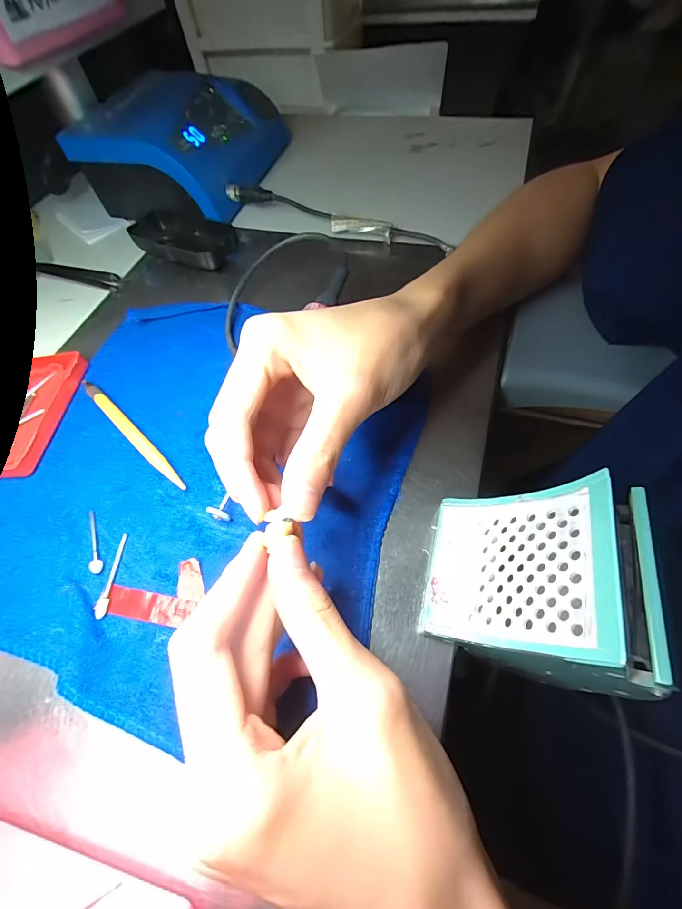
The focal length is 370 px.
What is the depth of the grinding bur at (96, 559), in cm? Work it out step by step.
Edge pixels: (93, 512), (93, 574)
Real span across the view: about 3.7 cm
Apparent span = 574 - 512 = 62 px
Distance = focal length * real span / apparent span = 370 * 3.7 / 62 = 22.1 cm
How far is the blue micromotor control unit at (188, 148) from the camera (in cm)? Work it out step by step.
Edge pixels: (57, 140), (290, 140)
Real span across the view: about 26.9 cm
Apparent span = 290 - 57 = 233 px
Distance = focal length * real span / apparent span = 370 * 26.9 / 233 = 42.7 cm
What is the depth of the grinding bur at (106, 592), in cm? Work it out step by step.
Edge pixels: (126, 534), (97, 620)
Real span across the view: about 5.2 cm
Apparent span = sqrt((126 - 97)^2 + (620 - 534)^2) = 91 px
Distance = focal length * real span / apparent span = 370 * 5.2 / 91 = 21.1 cm
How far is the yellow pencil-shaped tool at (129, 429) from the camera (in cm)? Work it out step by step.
Edge pixels: (84, 382), (185, 491)
Real span across the view: about 10.4 cm
Apparent span = sqrt((185 - 84)^2 + (491 - 382)^2) = 149 px
Distance = focal length * real span / apparent span = 370 * 10.4 / 149 = 25.8 cm
